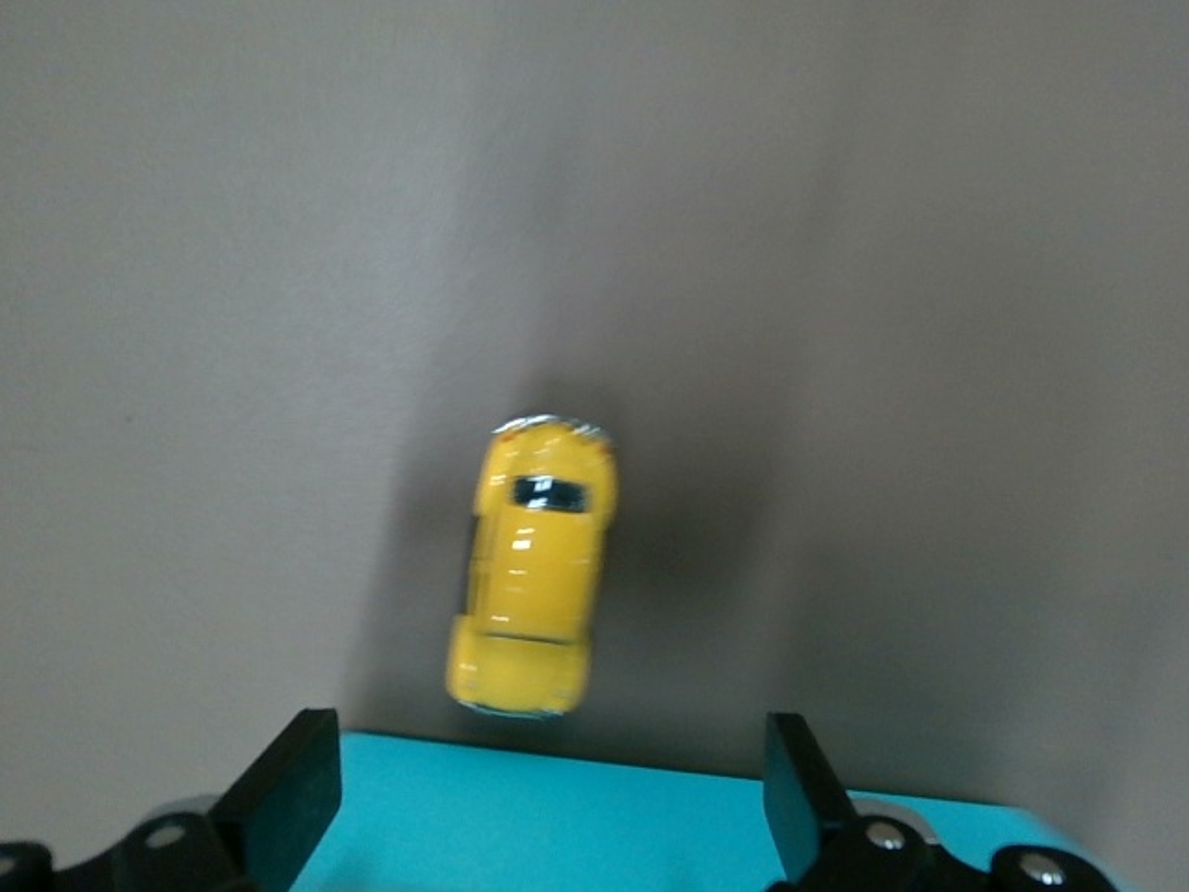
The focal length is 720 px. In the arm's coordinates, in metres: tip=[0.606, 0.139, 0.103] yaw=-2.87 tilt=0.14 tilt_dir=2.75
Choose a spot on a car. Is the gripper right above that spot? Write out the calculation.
Car: pixel (532, 567)
Spot straight below the gripper: (544, 612)
Gap right in the image ≈ -0.003 m
Gap up in the image ≈ 0.014 m
Image right, in the arm's axes = (cos(yaw), sin(yaw)) = (cos(-2.87), sin(-2.87)) = (-0.963, -0.268)
Image up, in the arm's axes = (-sin(yaw), cos(yaw)) = (0.268, -0.963)
Move = gap right * image right + gap up * image up = -0.003 * (-0.963, -0.268) + 0.014 * (0.268, -0.963) = (0.007, -0.013) m
New position = tip + move = (0.606, 0.139) + (0.007, -0.013) = (0.613, 0.126) m
Length of the move = sqrt(0.007^2 + (-0.013)^2) = 0.015 m
Lined up (within 0.02 m)? 0.015 < 0.02, so yes
